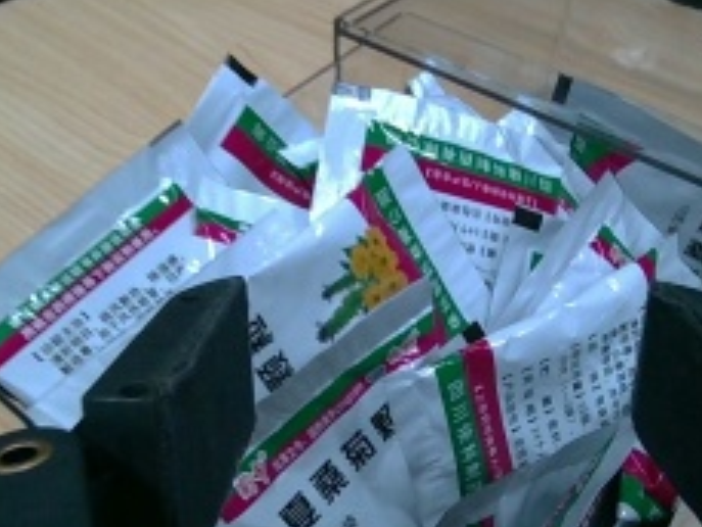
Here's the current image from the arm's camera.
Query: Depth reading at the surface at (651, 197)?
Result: 7.4 inches
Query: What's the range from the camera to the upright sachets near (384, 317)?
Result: 5.3 inches
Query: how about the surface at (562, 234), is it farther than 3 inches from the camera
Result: Yes
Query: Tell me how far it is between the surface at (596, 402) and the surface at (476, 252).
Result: 1.9 inches
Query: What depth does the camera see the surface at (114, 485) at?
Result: 2.8 inches
